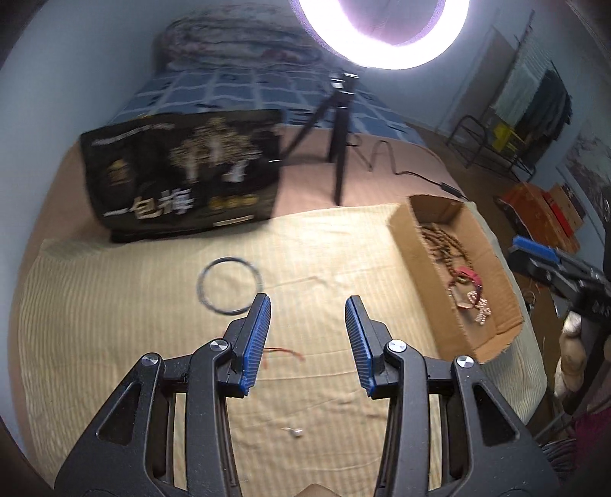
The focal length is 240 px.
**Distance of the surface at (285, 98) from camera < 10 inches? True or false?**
false

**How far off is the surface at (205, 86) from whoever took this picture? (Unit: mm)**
It's about 597 millimeters away.

